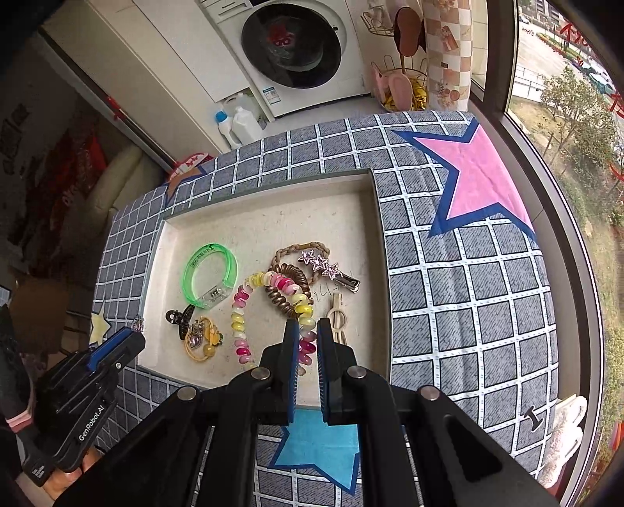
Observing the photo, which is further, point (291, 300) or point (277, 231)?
point (277, 231)

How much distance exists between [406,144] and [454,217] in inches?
4.45

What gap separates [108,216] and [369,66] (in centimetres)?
149.6

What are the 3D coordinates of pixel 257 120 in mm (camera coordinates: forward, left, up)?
(1198, 282, 851)

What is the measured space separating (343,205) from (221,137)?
3.960 ft

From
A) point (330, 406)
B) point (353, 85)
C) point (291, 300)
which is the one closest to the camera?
point (330, 406)

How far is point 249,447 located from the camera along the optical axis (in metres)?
0.045

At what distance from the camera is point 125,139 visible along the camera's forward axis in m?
0.919

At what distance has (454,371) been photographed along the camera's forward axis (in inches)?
6.18

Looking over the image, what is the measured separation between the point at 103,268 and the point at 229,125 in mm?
1038

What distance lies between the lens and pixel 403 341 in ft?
0.602

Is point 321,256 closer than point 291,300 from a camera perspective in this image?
No

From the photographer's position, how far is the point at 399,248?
211 mm

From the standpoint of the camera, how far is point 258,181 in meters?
0.303

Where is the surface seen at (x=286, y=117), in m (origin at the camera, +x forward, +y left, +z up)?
(1.232, 0.111, 0.884)

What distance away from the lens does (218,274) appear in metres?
0.266

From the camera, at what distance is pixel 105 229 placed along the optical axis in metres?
0.908

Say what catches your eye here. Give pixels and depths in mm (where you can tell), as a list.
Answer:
- star-studded clip [325,266]: 212 mm
- orange-yellow trinket [205,339]: 240 mm
- braided tan band [300,249]
- cream hairpin [337,316]: 203 mm
- pink-and-yellow spiral cord [254,307]
